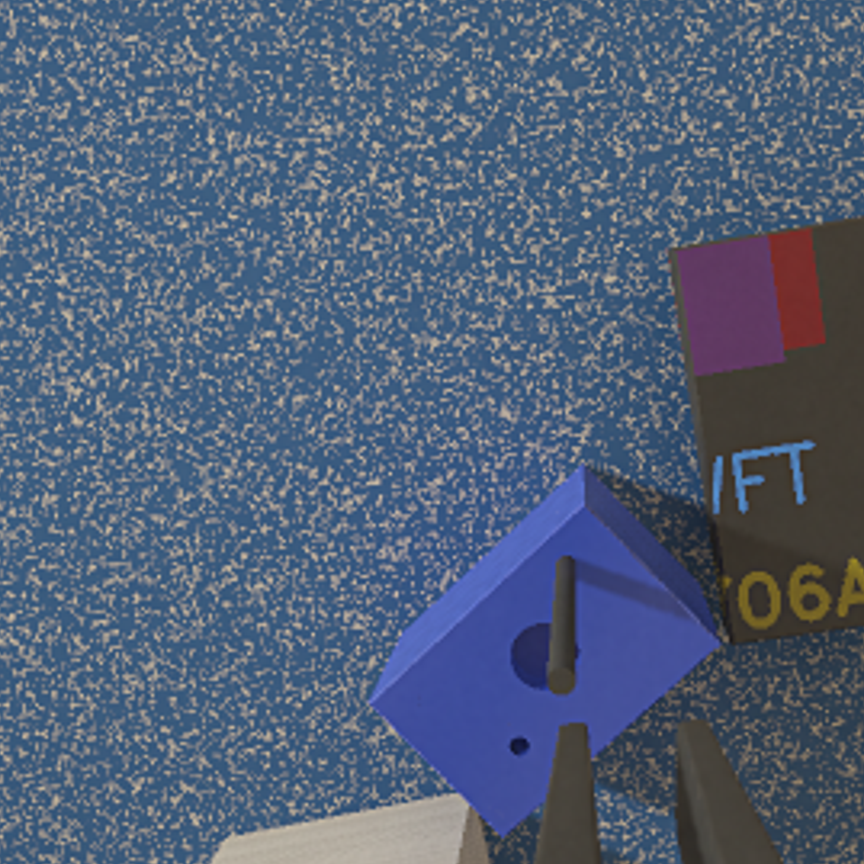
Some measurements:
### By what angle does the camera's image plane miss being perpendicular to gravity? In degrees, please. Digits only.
11

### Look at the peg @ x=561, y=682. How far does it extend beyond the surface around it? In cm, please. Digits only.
6.9

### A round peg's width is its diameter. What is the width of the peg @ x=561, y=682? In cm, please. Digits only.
0.4

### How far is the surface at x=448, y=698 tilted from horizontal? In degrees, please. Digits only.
0

